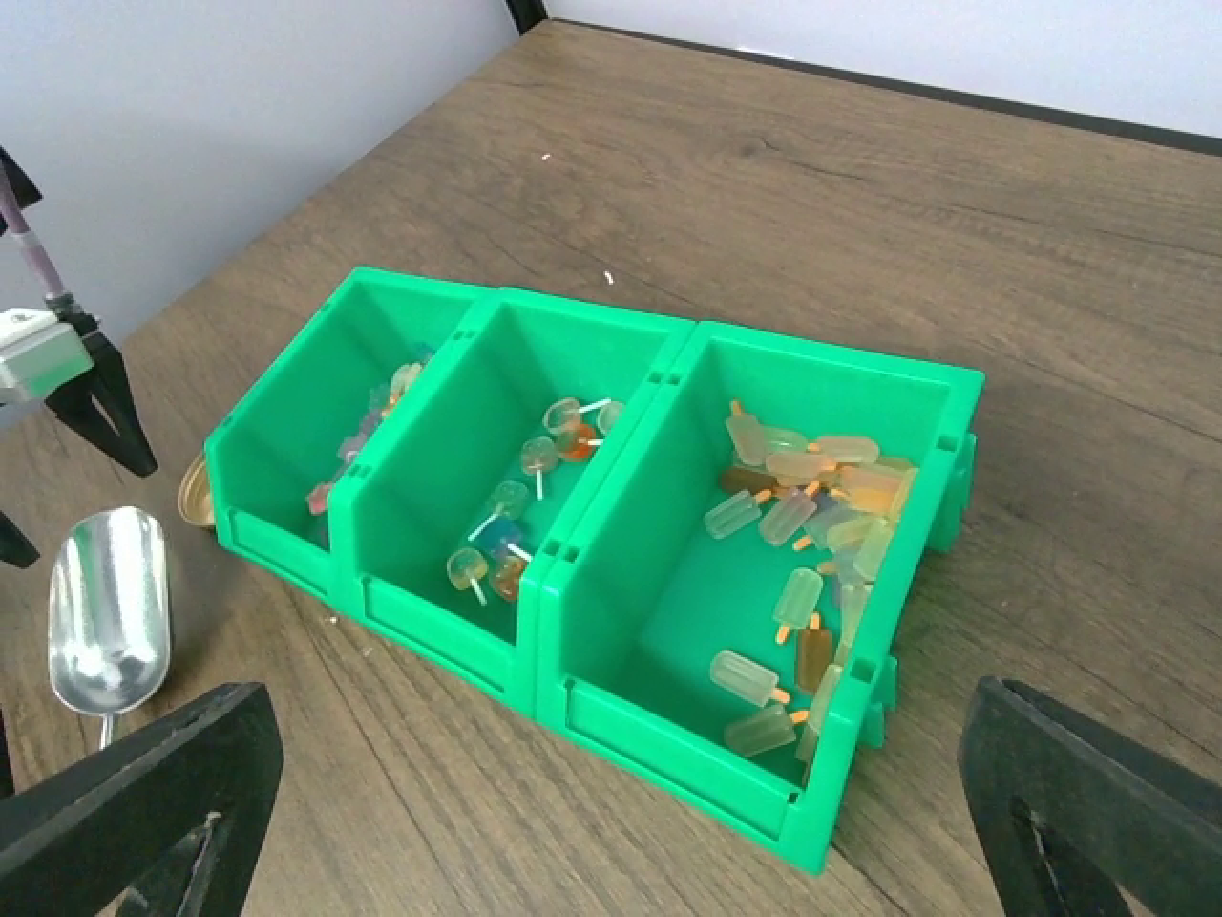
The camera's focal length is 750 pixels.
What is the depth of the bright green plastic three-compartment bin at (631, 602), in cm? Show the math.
True size ≈ 18.3 cm
Opposite edges: (494, 696), (676, 320)
Apparent size = √((676 − 494)² + (696 − 320)²) = 418 px
Depth = focal length × true size ÷ apparent size = 750 × 18.3 ÷ 418 = 32.8 cm
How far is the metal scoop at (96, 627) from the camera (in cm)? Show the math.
True size ≈ 7.1 cm
Opposite edges: (48, 627), (168, 627)
Apparent size = 168 − 48 = 120 px
Depth = focal length × true size ÷ apparent size = 750 × 7.1 ÷ 120 = 44.4 cm
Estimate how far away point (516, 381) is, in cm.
41.3
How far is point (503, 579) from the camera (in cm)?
37.5
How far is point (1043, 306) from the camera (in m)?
0.376
